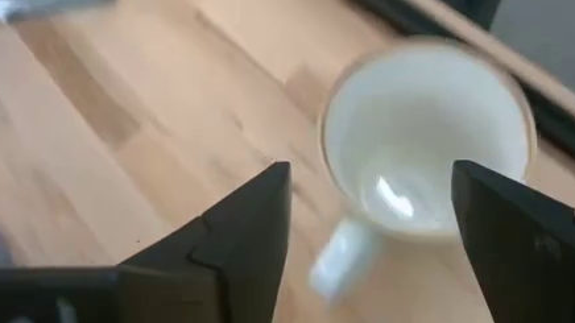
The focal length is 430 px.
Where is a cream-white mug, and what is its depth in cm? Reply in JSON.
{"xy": [425, 143], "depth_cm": 20.2}
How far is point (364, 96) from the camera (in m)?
0.20
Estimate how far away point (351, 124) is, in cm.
20.2
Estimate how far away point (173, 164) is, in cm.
32.1
